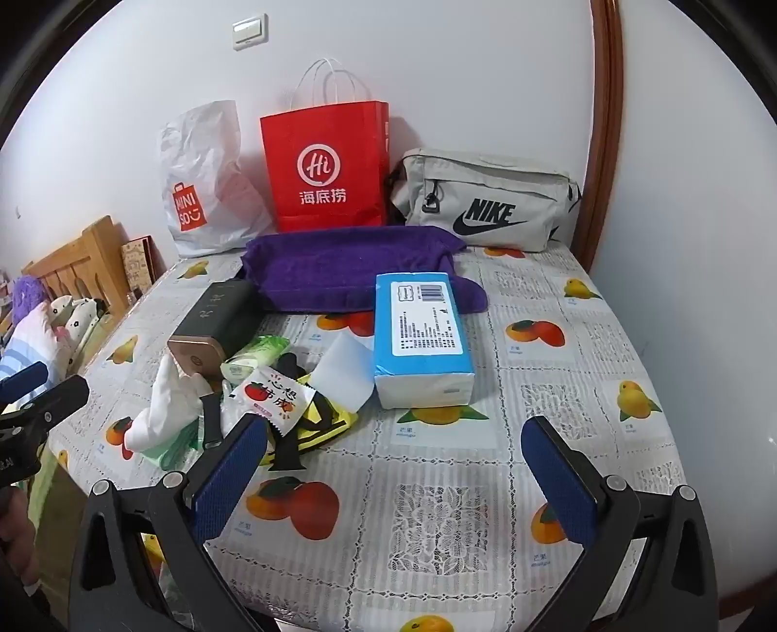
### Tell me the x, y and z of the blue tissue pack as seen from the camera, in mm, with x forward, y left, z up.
(284, -25, -1)

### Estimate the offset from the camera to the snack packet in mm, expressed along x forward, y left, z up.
(246, 111, -59)

